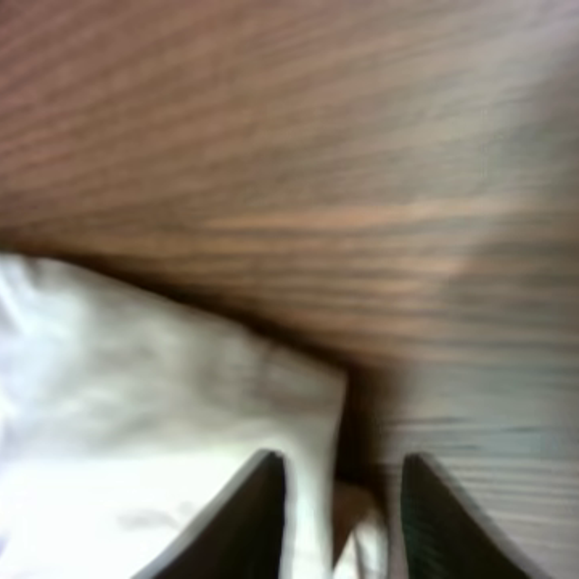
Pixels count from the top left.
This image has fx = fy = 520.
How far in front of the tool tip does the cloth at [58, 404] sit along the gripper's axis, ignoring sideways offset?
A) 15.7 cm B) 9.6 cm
B) 9.6 cm
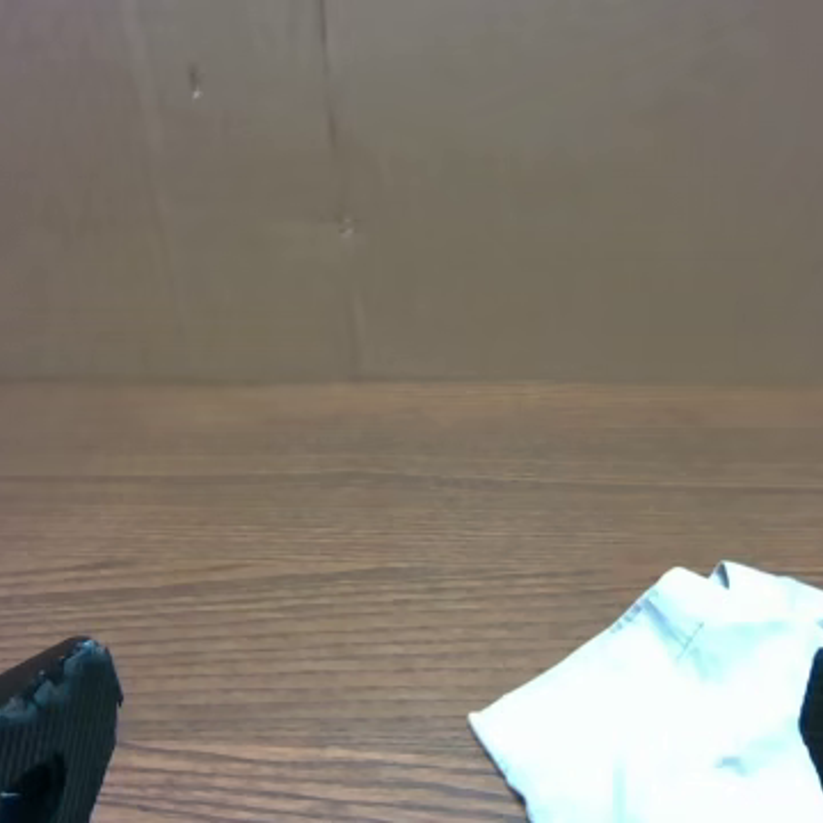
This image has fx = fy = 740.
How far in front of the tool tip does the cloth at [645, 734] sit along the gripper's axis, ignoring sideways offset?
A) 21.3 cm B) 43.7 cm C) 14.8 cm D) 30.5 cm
C) 14.8 cm
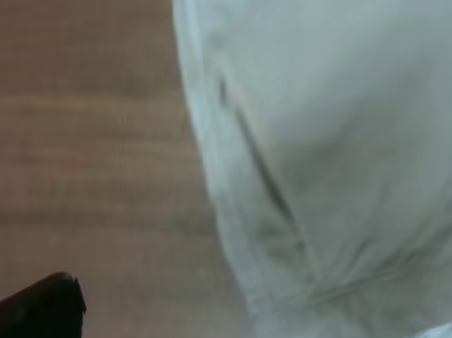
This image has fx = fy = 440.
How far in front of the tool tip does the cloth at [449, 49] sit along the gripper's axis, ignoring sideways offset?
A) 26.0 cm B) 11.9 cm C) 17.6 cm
C) 17.6 cm
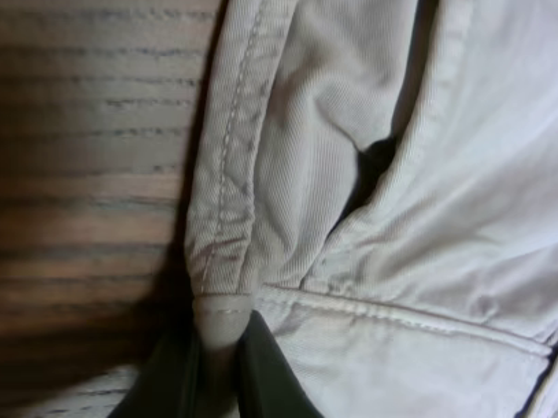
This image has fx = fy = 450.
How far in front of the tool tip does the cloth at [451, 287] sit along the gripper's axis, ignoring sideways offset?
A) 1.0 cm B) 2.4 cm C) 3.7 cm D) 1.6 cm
C) 3.7 cm
